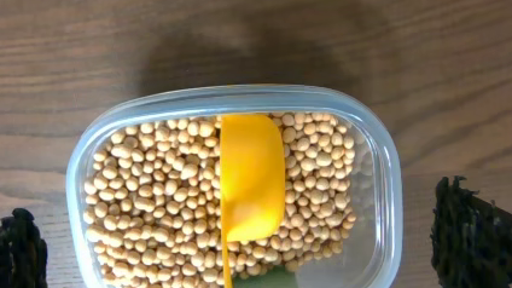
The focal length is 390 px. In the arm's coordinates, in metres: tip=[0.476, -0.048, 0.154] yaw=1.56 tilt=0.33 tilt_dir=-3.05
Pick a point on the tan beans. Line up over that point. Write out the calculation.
Tan beans: at (167, 194)
Where the gripper would land: (231, 143)
Offset right in the picture ≈ -0.033 m
Offset up in the picture ≈ -0.027 m
Picture right, in the arm's axes = (cos(yaw), sin(yaw)) = (cos(1.56), sin(1.56)) = (0.011, 1.000)
Picture up, in the arm's axes = (-sin(yaw), cos(yaw)) = (-1.000, 0.011)
Move = offset right × picture right + offset up × picture up = -0.033 × (0.011, 1.000) + (-0.027) × (-1.000, 0.011) = (0.027, -0.033) m
Goal = tip + move = (0.476, -0.048) + (0.027, -0.033) = (0.503, -0.081) m
Length of the move = √(0.027² + (-0.033)²) = 0.043 m
Already lined up (within 0.02 m)? 0.043 ≥ 0.02, so no
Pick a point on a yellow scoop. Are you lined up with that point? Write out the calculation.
Yellow scoop: at (251, 174)
Where the gripper would land: (231, 143)
Offset right in the picture ≈ 0.010 m
Offset up in the picture ≈ -0.016 m
Picture right, in the arm's axes = (cos(yaw), sin(yaw)) = (cos(1.56), sin(1.56)) = (0.011, 1.000)
Picture up, in the arm's axes = (-sin(yaw), cos(yaw)) = (-1.000, 0.011)
Move = offset right × picture right + offset up × picture up = 0.010 × (0.011, 1.000) + (-0.016) × (-1.000, 0.011) = (0.016, 0.010) m
Goal = tip + move = (0.476, -0.048) + (0.016, 0.010) = (0.492, -0.038) m
Length of the move = √(0.016² + 0.010²) = 0.019 m
Lined up (within 0.02 m)? 0.019 < 0.02, so yes
